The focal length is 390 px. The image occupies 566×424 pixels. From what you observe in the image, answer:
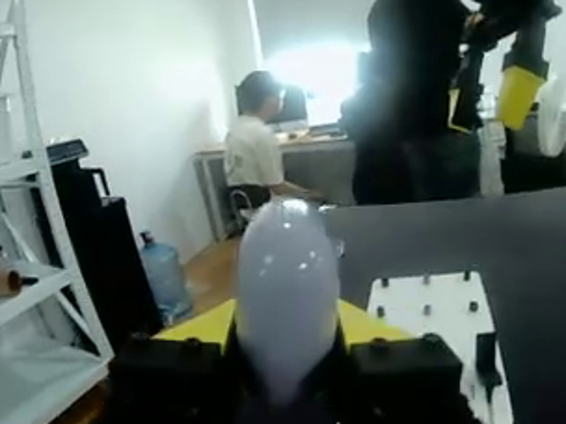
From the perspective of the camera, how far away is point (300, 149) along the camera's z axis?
7.966ft

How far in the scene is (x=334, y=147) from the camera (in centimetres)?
236.0

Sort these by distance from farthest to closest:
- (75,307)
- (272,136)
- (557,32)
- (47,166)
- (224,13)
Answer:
(224,13) → (557,32) → (272,136) → (75,307) → (47,166)

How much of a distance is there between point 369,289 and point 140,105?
2121 mm

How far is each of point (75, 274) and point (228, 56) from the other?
237.8 centimetres

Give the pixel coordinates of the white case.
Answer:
(283, 287)

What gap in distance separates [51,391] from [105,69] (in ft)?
5.650

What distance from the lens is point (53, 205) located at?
1.202 metres

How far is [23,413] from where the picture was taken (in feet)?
3.486

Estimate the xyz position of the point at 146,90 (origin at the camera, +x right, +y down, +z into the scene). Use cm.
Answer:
(-87.8, -75.7, 230.4)

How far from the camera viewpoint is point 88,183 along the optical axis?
159.8 cm

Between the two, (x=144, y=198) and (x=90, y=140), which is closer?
(x=90, y=140)

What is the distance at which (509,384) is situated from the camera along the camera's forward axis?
1.028ft

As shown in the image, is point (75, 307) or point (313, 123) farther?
point (313, 123)

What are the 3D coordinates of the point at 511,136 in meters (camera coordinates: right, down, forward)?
(1.152, -0.345, 1.713)

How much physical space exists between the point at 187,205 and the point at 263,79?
114.8cm

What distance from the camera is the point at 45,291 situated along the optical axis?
1157mm

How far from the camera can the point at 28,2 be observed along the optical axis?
1.479m
